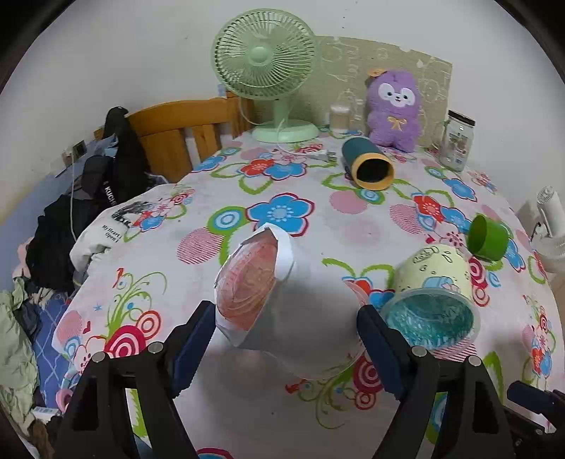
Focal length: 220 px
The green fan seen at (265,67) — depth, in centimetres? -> 30.8 centimetres
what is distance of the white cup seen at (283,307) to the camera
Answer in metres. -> 0.088 metres
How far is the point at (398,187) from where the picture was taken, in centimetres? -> 31.2 centimetres
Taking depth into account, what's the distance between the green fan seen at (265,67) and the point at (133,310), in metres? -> 0.443 metres
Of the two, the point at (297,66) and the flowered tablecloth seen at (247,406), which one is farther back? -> the point at (297,66)
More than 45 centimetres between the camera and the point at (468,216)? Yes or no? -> no
